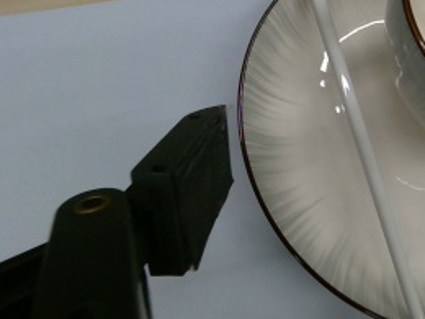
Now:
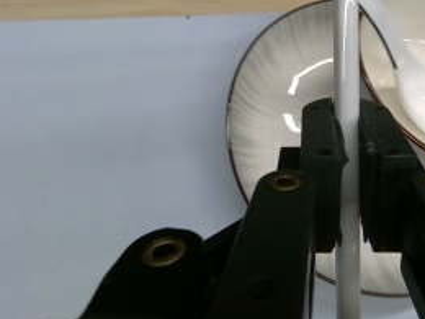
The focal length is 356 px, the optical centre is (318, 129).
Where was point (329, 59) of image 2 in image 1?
[368, 23]
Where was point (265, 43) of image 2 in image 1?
[282, 10]
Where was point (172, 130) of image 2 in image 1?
hidden
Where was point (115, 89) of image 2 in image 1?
[110, 85]
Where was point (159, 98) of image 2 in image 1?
[162, 92]
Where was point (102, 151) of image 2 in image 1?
[99, 162]
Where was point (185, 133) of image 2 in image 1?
hidden
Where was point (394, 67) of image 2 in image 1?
out of view
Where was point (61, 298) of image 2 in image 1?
out of view
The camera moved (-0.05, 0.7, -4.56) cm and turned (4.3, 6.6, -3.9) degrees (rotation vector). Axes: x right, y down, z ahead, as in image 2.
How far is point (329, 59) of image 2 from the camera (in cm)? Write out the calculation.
Same point in image 1: (368, 23)
Lens distortion: small
Corrected for the turn = (368, 23) rotated by (-4.3, -6.6, 3.9) degrees = (332, 55)
Shift in y = 55 - 59 = -4 px, too small to triangulate
Depth ~ 23.8 cm
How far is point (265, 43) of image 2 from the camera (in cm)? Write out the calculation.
Same point in image 1: (282, 10)
Lens distortion: small
Corrected for the turn = (282, 10) rotated by (-4.3, -6.6, 3.9) degrees = (249, 34)
Shift in x = 249 - 265 = -16 px
Pixels from centre = 249 - 318 = -69 px
Depth = (focal length * move right - pixels from centre * move ahead) / shift = (356 * (-0.05) - (-69) * (-4.56)) / (-16) = (-17.8 - 314.64) / (-16) = -332.44 / (-16) = 20.8 cm
